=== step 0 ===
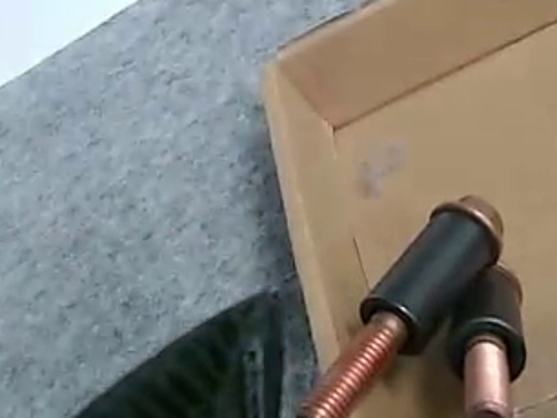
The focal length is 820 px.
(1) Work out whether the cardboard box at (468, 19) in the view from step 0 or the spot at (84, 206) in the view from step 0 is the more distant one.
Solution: the spot at (84, 206) in the view from step 0
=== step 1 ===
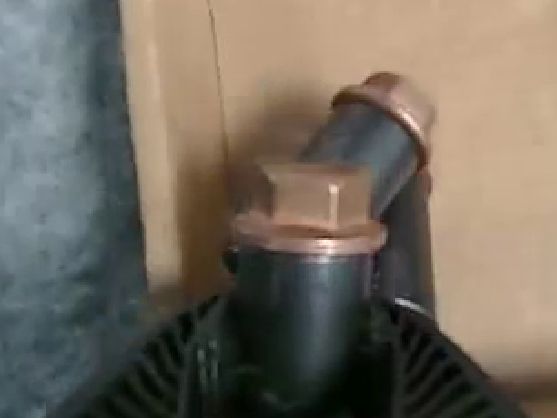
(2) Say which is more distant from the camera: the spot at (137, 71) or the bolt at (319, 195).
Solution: the spot at (137, 71)
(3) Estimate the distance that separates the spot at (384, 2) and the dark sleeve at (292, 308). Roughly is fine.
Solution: 10 cm
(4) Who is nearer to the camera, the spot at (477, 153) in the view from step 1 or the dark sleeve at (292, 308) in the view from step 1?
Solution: the dark sleeve at (292, 308) in the view from step 1
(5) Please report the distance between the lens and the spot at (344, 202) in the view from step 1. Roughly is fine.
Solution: 11 cm
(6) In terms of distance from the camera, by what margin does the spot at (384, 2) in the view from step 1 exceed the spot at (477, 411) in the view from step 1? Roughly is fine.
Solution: 9 cm
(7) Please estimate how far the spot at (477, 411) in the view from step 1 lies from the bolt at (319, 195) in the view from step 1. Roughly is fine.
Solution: 3 cm
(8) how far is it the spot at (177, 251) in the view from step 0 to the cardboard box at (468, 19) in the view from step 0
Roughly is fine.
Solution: 13 cm
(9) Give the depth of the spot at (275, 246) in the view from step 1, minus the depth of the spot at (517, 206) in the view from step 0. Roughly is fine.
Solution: -13 cm
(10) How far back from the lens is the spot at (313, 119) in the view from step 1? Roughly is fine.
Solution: 18 cm
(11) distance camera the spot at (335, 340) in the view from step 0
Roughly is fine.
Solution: 19 cm
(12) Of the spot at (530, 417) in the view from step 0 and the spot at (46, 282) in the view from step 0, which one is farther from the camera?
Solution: the spot at (46, 282) in the view from step 0
